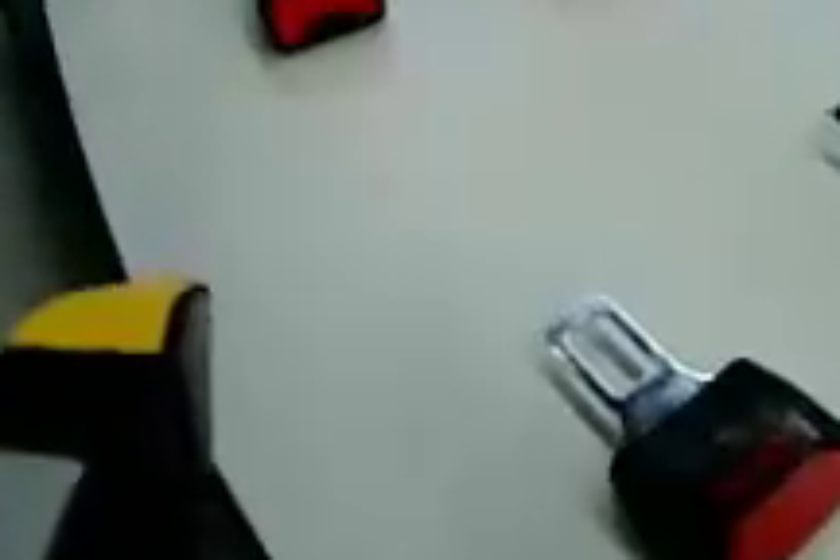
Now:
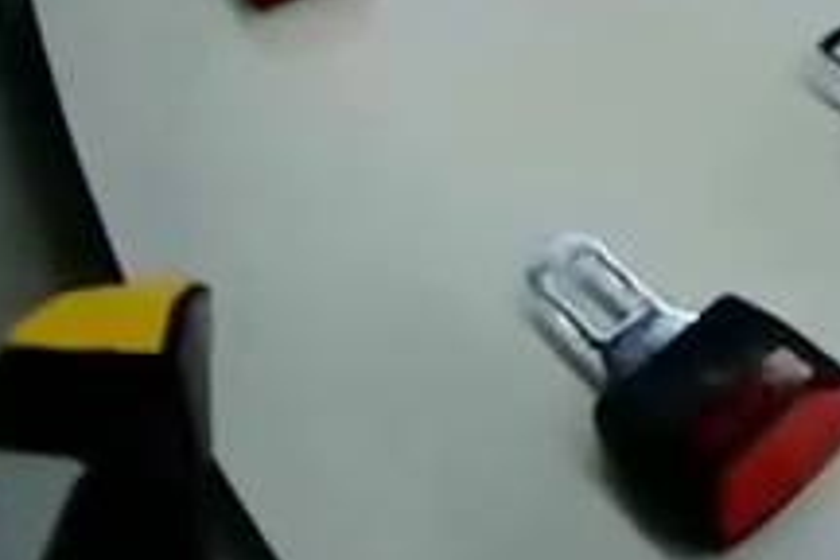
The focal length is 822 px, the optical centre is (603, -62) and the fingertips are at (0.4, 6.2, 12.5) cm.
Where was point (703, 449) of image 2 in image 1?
[716, 502]
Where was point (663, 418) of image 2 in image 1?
[678, 472]
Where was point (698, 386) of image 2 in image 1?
[712, 444]
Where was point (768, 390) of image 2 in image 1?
[778, 449]
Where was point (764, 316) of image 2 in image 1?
[774, 379]
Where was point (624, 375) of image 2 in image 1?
[640, 432]
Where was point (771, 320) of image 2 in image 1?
[782, 383]
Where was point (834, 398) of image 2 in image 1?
out of view
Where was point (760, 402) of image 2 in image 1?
[771, 460]
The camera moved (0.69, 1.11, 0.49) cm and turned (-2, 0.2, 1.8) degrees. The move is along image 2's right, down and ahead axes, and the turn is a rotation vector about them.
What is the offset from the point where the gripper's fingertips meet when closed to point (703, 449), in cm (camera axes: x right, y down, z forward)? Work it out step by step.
Match in image 1: (716, 502)
Lens distortion: too large to triangulate
Estimated depth ~ 14.7 cm
Right of the camera ~ 2.1 cm
Down from the camera ~ 10.7 cm
From the fingertips = (right, down, depth) - fingertips = (2.1, 10.7, 14.7) - (0.4, 6.2, 12.5) = (1.7, 4.5, 2.2) cm
If I closed now, would that point be between the fingertips? no
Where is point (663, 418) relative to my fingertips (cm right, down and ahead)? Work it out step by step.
Match in image 1: (678, 472)
Lens distortion: too large to triangulate
Estimated depth ~ 15.4 cm
Right of the camera ~ 1.3 cm
Down from the camera ~ 10.3 cm
From the fingertips = (right, down, depth) - fingertips = (1.3, 10.3, 15.4) - (0.4, 6.2, 12.5) = (0.9, 4.1, 2.9) cm
If I closed now, would that point be between the fingertips? no
